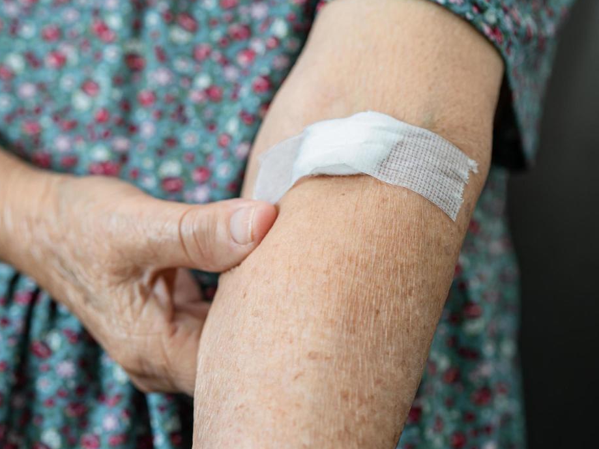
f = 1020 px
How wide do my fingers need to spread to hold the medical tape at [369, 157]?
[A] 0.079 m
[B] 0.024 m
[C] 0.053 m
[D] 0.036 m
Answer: B
